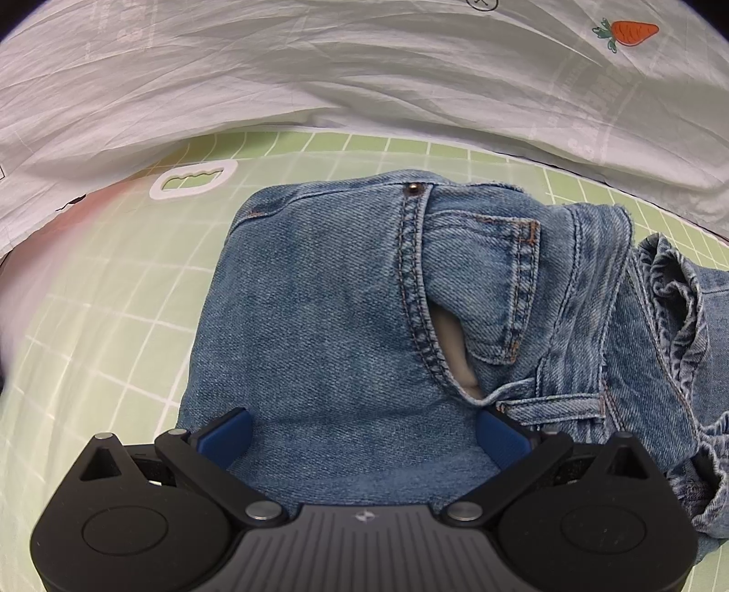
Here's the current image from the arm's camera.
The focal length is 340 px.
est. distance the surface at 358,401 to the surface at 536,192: 10 inches
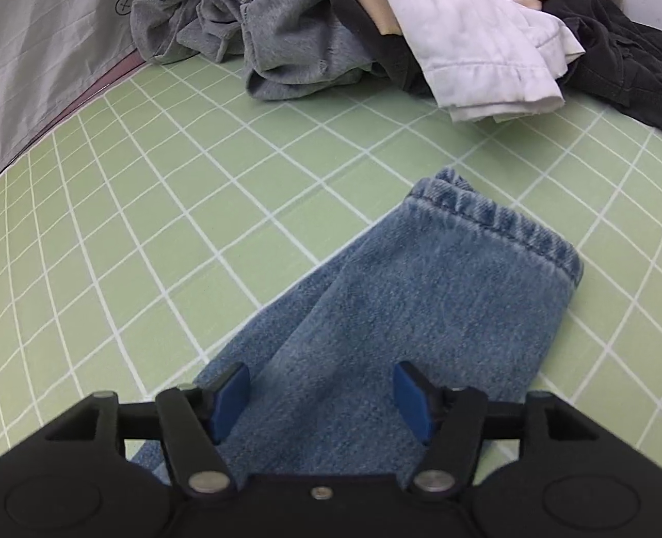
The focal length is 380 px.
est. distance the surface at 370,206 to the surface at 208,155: 5 inches
